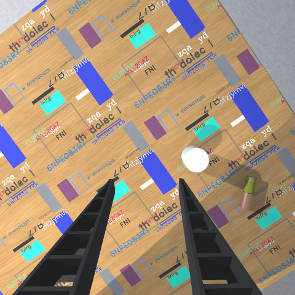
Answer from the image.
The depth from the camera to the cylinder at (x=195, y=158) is 37.2 cm.
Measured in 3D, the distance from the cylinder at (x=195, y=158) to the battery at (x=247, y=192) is 15.2 cm.
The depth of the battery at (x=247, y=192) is 41.6 cm.
